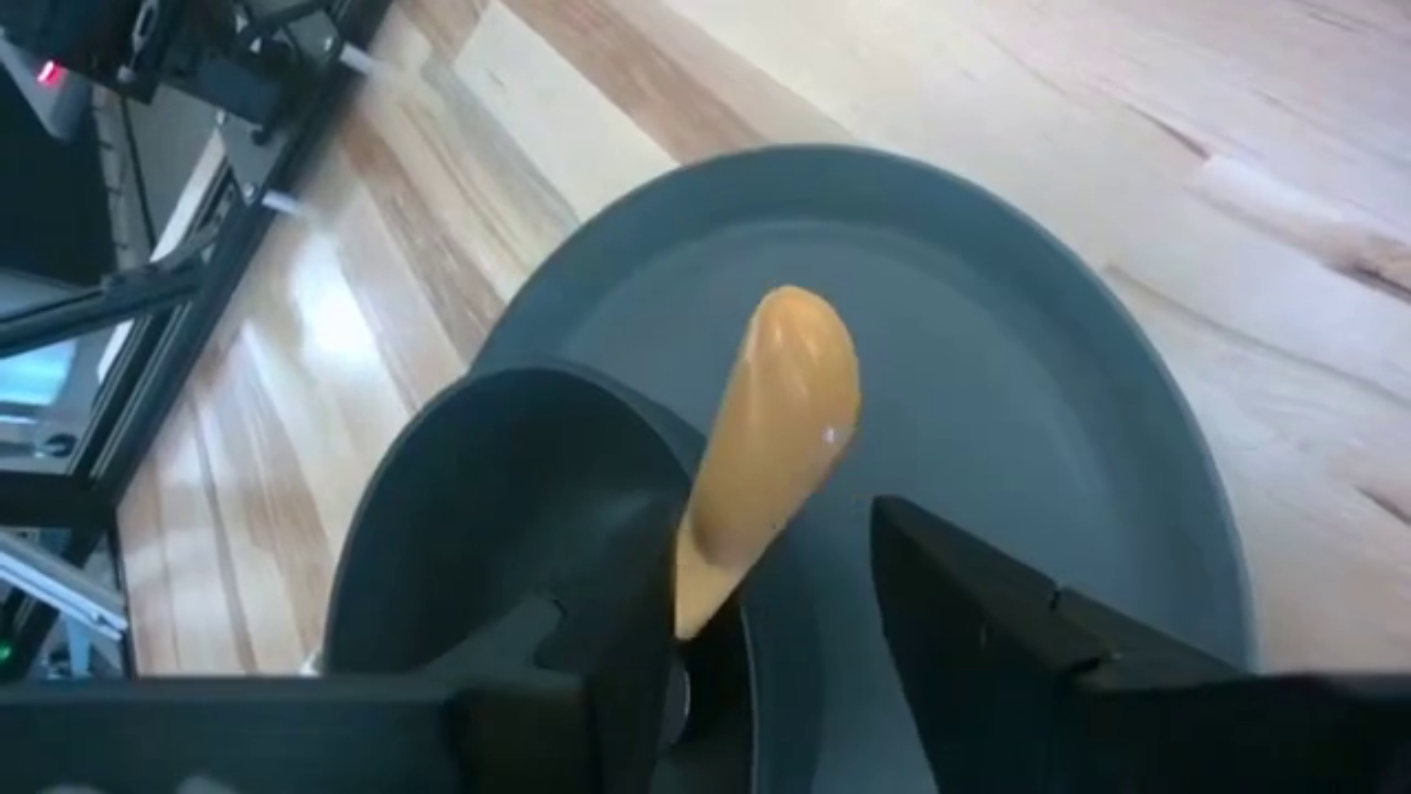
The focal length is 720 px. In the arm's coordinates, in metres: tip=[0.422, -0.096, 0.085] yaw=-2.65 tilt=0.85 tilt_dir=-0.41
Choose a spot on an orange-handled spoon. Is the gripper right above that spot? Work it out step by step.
Orange-handled spoon: at (772, 417)
Spot straight below the gripper: (775, 523)
Error right in the image ≈ 0.018 m
Error up in the image ≈ 0.008 m
Image right, in the arm's axes = (cos(yaw), sin(yaw)) = (cos(-2.65), sin(-2.65)) = (-0.882, -0.472)
Image up, in the arm's axes = (-sin(yaw), cos(yaw)) = (0.472, -0.882)
Move = error right · image right + error up · image up = 0.018 · (-0.882, -0.472) + 0.008 · (0.472, -0.882) = (-0.012, -0.016) m
Goal = tip + move = (0.422, -0.096) + (-0.012, -0.016) = (0.410, -0.112) m
Distance to move = √((-0.012)² + (-0.016)²) = 0.02000 m
Lined up (within 0.02 m)? 0.02000 ≥ 0.02, so no
